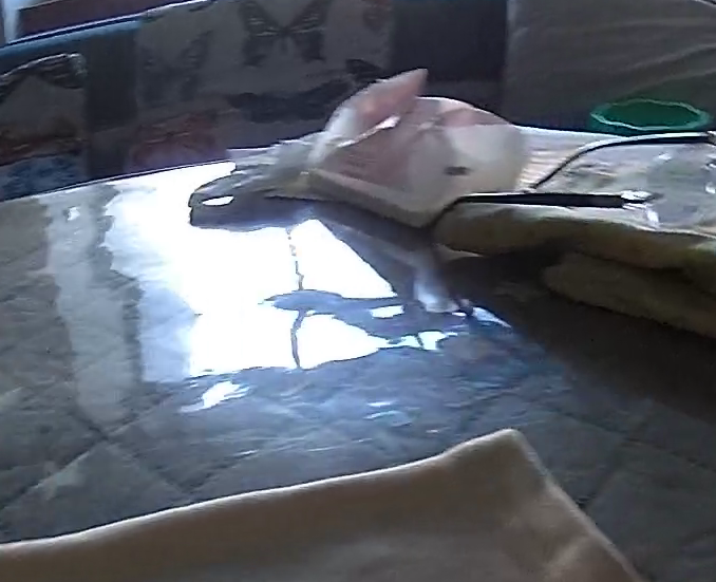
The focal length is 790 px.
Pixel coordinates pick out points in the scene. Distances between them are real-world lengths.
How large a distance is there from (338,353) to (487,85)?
1.711 metres

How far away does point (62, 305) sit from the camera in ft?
1.301

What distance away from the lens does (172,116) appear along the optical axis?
179.2 centimetres

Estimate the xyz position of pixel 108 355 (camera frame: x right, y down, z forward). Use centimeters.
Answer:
(-11.2, 2.5, 34.0)

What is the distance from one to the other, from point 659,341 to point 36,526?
0.250 m

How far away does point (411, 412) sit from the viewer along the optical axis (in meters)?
0.277

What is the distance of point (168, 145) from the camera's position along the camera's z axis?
1.795 m

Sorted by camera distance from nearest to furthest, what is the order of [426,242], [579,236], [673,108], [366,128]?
[579,236] → [426,242] → [366,128] → [673,108]

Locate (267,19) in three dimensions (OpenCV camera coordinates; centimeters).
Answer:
(-21.8, -64.1, 176.6)

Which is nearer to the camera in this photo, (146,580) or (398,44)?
(146,580)

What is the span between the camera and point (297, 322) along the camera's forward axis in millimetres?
348

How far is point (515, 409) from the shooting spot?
0.898 ft

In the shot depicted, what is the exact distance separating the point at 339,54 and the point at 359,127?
4.506 ft

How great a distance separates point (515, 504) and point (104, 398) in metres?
0.178

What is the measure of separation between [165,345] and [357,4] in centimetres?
160.7

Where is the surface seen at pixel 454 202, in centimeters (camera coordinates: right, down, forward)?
(4.8, -4.5, 39.3)

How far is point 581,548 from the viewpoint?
7.07 inches

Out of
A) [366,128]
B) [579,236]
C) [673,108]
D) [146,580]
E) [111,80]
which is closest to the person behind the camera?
[146,580]

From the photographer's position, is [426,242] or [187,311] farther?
[426,242]

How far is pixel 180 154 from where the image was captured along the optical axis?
1790 mm

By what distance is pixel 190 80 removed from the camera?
178.0 cm

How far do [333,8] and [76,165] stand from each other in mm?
691

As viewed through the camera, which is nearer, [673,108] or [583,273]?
[583,273]
